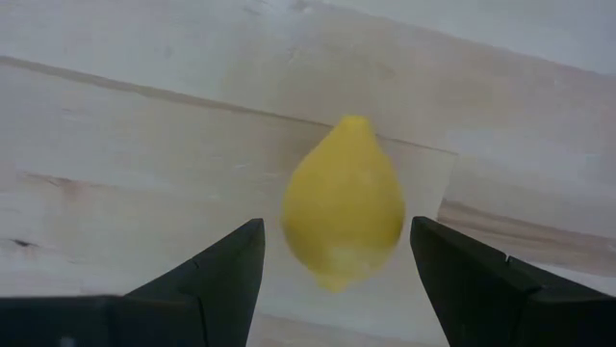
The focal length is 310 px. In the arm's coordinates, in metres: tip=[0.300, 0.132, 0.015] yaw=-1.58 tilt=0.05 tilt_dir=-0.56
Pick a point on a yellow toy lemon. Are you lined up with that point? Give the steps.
Yellow toy lemon: at (344, 203)
Spot straight below the gripper: (339, 228)
Gap right in the picture ~ 0.000 m
Gap up in the picture ~ 0.014 m
Picture right, in the arm's axes = (cos(yaw), sin(yaw)) = (cos(-1.58), sin(-1.58)) = (-0.009, -1.000)
Picture up, in the arm's axes = (-sin(yaw), cos(yaw)) = (1.000, -0.009)
Move = gap right * picture right + gap up * picture up = 0.000 * (-0.009, -1.000) + 0.014 * (1.000, -0.009) = (0.014, 0.000) m
Target = tip + move = (0.300, 0.132) + (0.014, 0.000) = (0.314, 0.132) m
Length of the move = sqrt(0.014**2 + 0.000**2) = 0.014 m
Lined up (within 0.02 m)? 0.014 < 0.02, so yes
